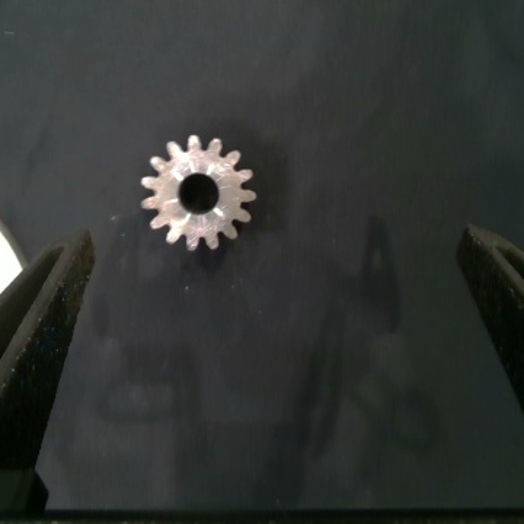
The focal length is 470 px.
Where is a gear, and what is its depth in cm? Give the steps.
Location: (201, 195)
Endpoints: (198, 139), (198, 243)
Apparent size = 243 - 139 = 104 px
Real size ≈ 3.8 cm
Distance from the camera = focal length × real size / apparent size = 470 × 3.8 / 104 = 17.2 cm
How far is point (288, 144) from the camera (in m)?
0.194
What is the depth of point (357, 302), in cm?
20.8
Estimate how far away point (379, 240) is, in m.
0.203
